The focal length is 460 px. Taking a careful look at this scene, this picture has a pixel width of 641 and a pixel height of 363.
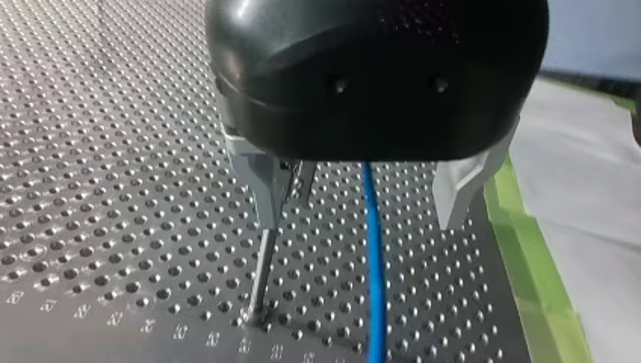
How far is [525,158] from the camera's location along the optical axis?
0.558m

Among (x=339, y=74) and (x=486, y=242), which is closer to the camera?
(x=339, y=74)

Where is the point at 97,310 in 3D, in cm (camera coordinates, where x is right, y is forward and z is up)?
(-13.8, 28.0, -7.0)

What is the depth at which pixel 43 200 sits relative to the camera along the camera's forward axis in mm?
339

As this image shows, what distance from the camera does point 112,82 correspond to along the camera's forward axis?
1.589 ft

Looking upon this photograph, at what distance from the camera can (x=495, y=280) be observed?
0.376 m

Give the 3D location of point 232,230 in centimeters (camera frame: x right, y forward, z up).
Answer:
(-7.3, 35.6, -2.7)

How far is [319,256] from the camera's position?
0.354 metres

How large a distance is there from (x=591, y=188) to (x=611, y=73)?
396mm

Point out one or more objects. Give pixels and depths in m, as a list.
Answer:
- thin upright post (260,273): 0.273 m

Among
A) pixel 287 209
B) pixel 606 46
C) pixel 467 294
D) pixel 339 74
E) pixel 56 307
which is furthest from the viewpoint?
pixel 606 46

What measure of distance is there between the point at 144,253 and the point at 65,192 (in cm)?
8.7

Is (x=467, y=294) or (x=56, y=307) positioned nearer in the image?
(x=56, y=307)

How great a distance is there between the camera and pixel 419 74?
0.259ft

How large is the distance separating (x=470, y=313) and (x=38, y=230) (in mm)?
313

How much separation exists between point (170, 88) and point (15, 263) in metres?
0.264

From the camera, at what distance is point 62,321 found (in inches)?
10.63

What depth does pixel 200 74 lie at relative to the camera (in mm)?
540
